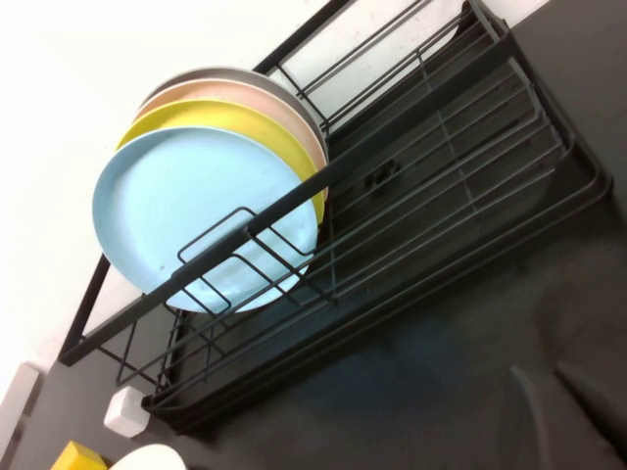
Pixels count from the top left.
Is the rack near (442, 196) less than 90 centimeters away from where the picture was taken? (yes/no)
yes

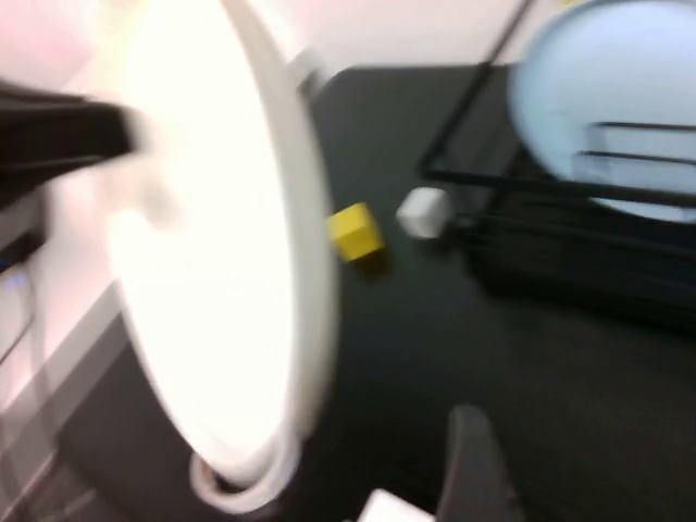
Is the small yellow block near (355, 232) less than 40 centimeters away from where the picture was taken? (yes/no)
no

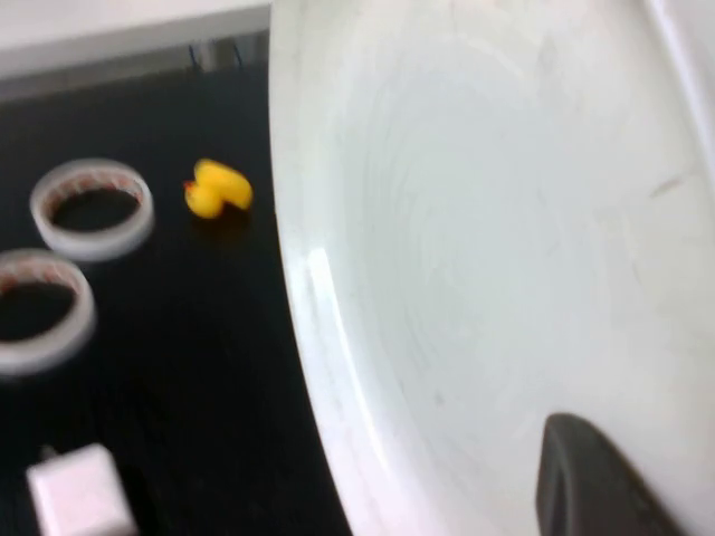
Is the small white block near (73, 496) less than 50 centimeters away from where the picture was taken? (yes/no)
yes

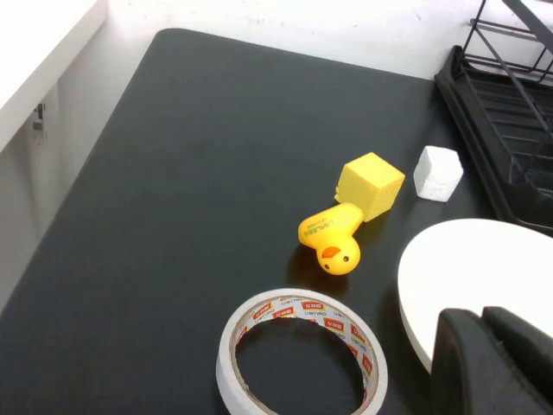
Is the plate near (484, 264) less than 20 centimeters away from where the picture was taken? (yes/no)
no

